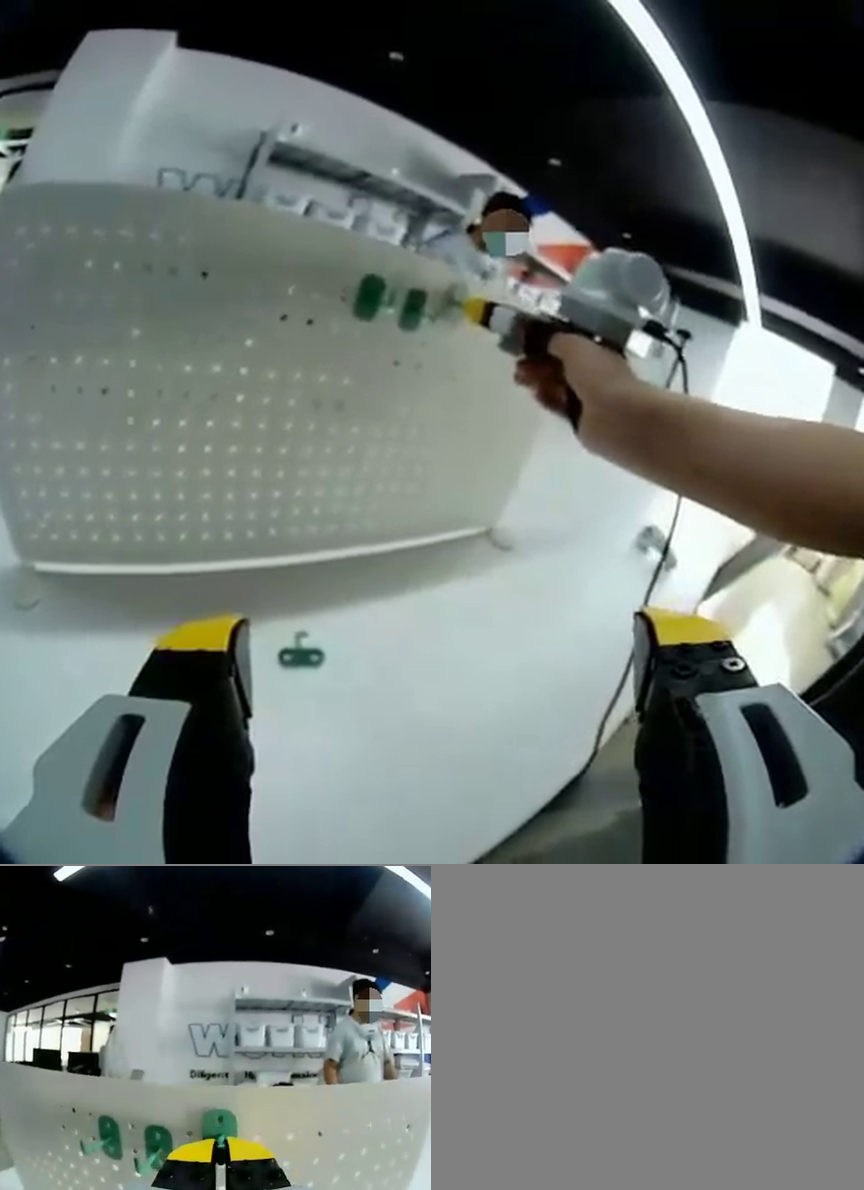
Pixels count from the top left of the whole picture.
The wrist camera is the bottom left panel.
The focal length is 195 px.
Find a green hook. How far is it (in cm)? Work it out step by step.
Position in the image: (218, 1123)
Opposite edges: (201, 1123), (237, 1123)
Apparent size = 237 − 201 = 36 px
Physical size ≈ 2.6 cm
Distance from the camera = focal length × physical size / apparent size = 195 × 2.6 / 36 = 14.1 cm
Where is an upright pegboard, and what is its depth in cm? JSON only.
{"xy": [336, 1142], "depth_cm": 12.8}
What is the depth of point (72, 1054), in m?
3.00
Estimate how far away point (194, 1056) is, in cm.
269.3
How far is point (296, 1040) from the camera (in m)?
2.02
